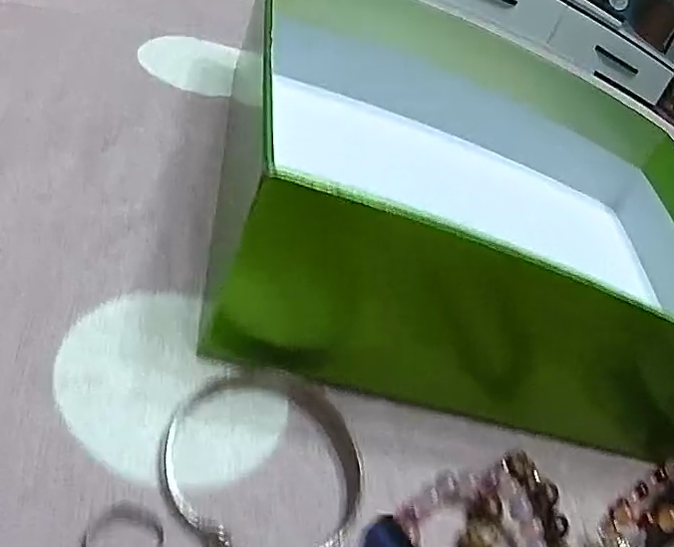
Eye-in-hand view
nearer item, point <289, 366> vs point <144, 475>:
Point <144, 475>.
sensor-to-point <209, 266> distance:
20.9 cm.
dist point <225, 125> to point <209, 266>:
10.0 cm.
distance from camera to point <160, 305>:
19.3 cm.
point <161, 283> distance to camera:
20.0 cm.
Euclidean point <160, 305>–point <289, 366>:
4.7 cm.
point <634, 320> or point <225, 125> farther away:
Point <225, 125>.
